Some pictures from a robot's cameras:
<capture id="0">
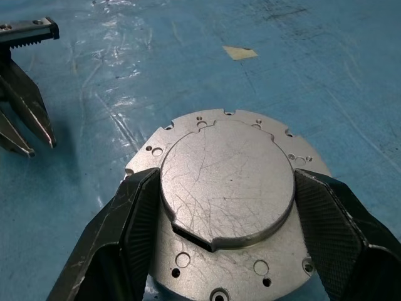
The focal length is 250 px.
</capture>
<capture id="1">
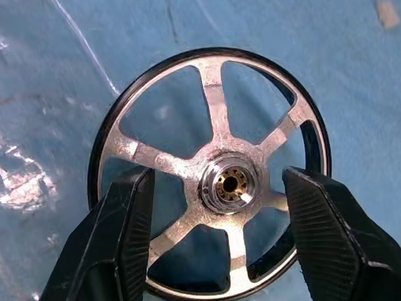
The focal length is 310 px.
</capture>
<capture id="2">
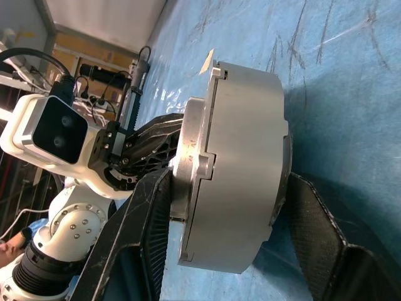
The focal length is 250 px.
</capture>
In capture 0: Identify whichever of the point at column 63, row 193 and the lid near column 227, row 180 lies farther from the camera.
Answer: point at column 63, row 193
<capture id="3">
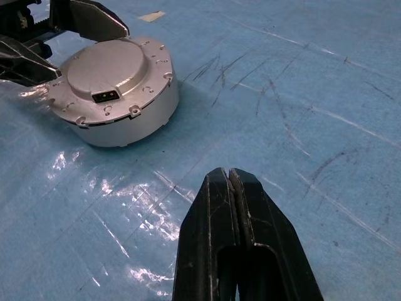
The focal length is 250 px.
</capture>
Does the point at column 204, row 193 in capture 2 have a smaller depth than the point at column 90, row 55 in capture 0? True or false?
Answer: True.
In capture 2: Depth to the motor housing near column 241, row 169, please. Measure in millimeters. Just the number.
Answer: 80
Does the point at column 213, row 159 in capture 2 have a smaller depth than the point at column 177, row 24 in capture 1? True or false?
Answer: True.
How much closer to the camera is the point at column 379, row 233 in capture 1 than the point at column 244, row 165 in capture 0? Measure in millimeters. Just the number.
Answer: 29
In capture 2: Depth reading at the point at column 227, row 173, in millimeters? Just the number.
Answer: 80
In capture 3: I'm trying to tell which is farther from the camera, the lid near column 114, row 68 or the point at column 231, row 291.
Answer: lid near column 114, row 68
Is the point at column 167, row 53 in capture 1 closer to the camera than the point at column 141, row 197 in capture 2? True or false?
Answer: False.
